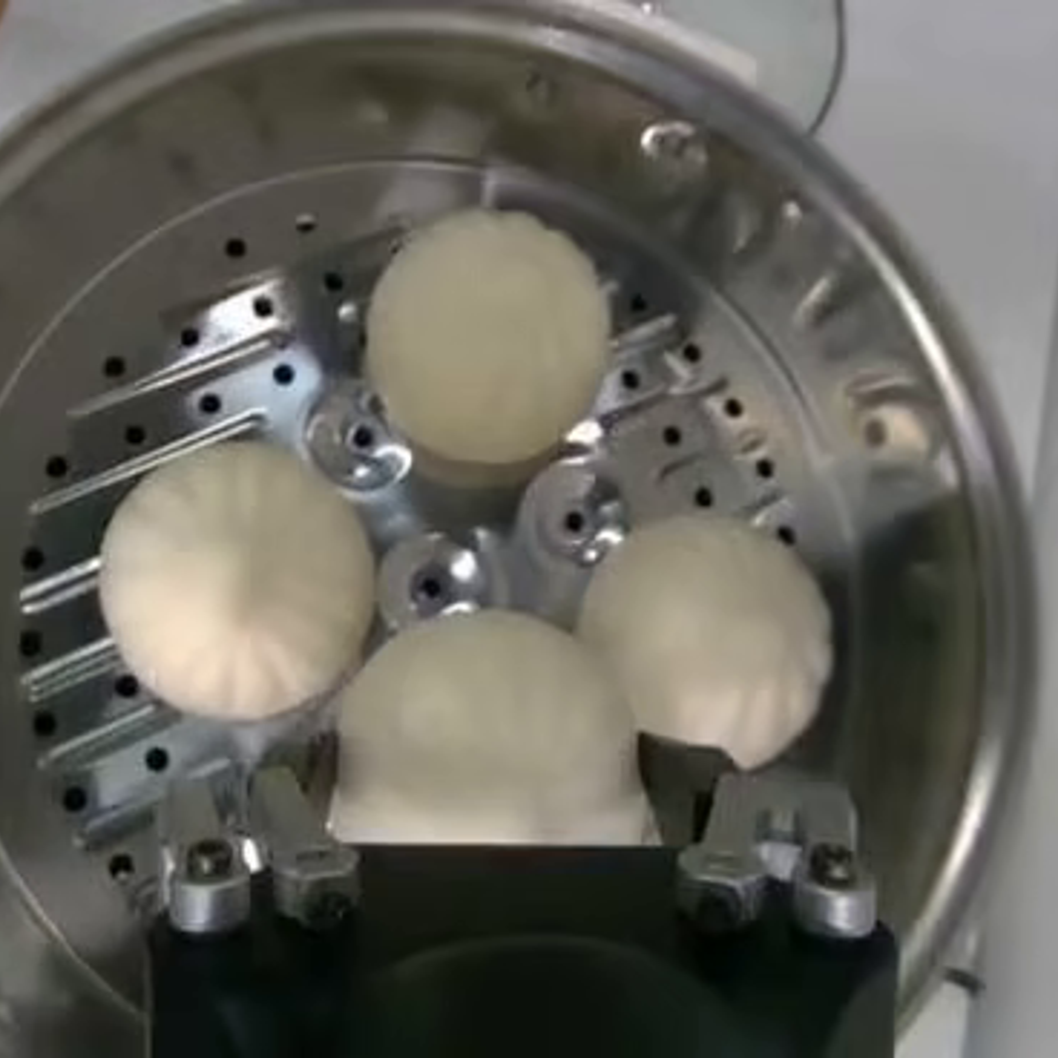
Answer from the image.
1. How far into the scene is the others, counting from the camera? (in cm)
24.1 centimetres.
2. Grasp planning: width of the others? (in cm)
7.2 centimetres.
